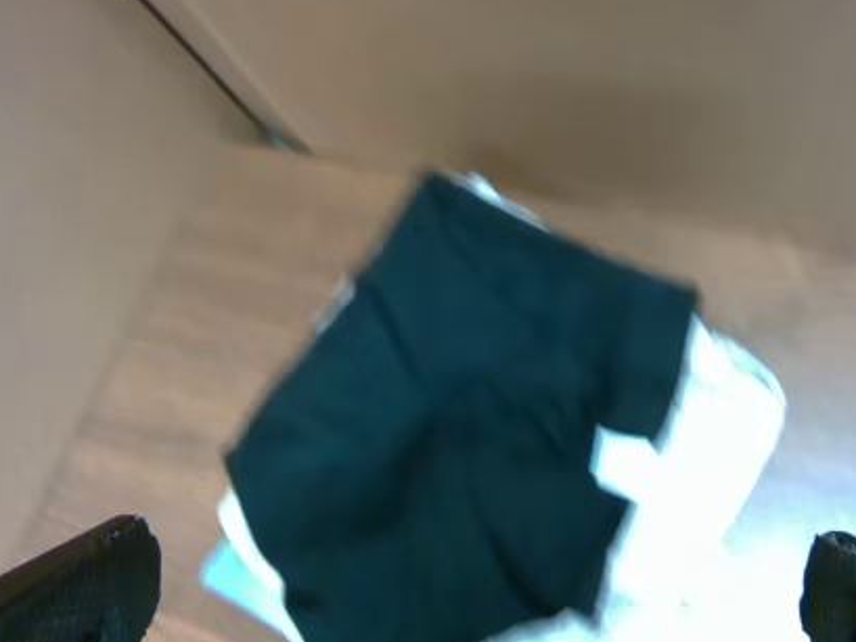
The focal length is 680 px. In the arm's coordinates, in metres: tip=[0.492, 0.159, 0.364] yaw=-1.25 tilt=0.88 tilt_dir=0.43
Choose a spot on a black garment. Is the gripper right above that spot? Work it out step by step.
Black garment: at (434, 519)
Going straight down, the gripper lands at: (556, 600)
Offset right in the picture ≈ -0.062 m
Offset up in the picture ≈ 0.039 m
Picture right, in the arm's axes = (cos(yaw), sin(yaw)) = (cos(-1.25), sin(-1.25)) = (0.315, -0.949)
Picture up, in the arm's axes = (-sin(yaw), cos(yaw)) = (0.949, 0.315)
Move = offset right × picture right + offset up × picture up = -0.062 × (0.315, -0.949) + 0.039 × (0.949, 0.315) = (0.017, 0.071) m
New position = tip + move = (0.492, 0.159) + (0.017, 0.071) = (0.509, 0.230) m
Distance to move = √(0.017² + 0.071²) = 0.073 m
Lined up (within 0.02 m)? 0.073 ≥ 0.02, so no
